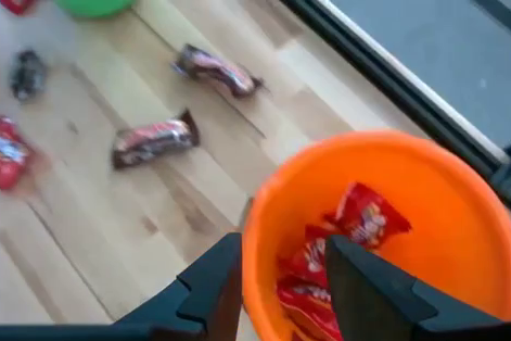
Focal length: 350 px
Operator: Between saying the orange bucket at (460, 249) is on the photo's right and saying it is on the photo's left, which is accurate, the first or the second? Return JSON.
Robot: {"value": "the first"}
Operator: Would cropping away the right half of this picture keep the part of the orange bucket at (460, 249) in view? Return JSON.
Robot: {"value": "no"}
